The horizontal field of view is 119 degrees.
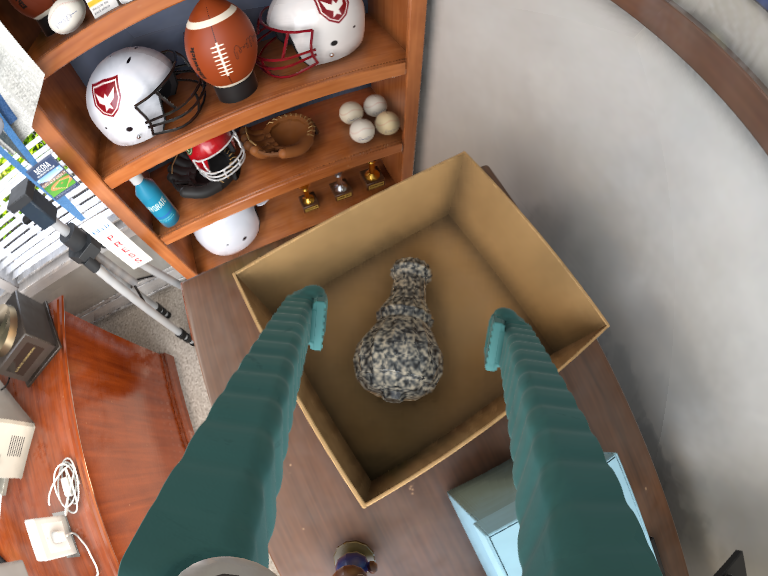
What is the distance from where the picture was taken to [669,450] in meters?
0.47

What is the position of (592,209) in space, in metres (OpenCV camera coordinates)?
(0.324, -0.122, 0.504)

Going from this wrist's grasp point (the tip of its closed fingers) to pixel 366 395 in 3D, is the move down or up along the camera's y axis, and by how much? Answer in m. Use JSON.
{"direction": "down", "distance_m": 0.102}

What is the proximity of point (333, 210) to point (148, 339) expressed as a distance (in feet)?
3.70

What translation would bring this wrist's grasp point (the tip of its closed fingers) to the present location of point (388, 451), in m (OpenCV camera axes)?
(-0.013, 0.167, 0.118)

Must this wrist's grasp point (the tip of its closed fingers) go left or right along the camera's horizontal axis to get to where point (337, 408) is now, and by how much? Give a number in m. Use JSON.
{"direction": "left", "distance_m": 0.076}

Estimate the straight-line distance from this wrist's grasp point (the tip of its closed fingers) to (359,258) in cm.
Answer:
21.4

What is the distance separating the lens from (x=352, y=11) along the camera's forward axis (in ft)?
2.16

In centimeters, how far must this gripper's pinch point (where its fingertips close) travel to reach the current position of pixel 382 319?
11.7

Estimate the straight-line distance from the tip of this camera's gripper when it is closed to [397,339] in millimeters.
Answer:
76

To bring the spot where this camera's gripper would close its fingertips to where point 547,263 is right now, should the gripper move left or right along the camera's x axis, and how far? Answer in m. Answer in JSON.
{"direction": "right", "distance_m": 0.162}

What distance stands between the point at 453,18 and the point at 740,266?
0.66 m

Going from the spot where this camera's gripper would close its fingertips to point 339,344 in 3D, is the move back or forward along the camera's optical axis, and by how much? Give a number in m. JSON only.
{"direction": "forward", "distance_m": 0.168}

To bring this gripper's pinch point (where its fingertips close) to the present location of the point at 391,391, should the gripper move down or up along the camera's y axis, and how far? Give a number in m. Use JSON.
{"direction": "down", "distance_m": 0.077}

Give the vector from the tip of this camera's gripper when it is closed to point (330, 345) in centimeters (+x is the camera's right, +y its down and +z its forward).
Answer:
(-8.8, 4.3, 16.8)

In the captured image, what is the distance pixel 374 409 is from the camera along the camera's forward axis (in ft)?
1.44

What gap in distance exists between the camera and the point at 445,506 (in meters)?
0.40

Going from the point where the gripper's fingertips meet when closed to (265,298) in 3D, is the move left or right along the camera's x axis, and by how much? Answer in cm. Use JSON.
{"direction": "left", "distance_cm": 16.4}

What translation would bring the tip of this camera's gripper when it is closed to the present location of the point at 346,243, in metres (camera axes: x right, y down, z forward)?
(-0.064, -0.085, 0.140)

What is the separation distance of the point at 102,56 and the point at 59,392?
893mm
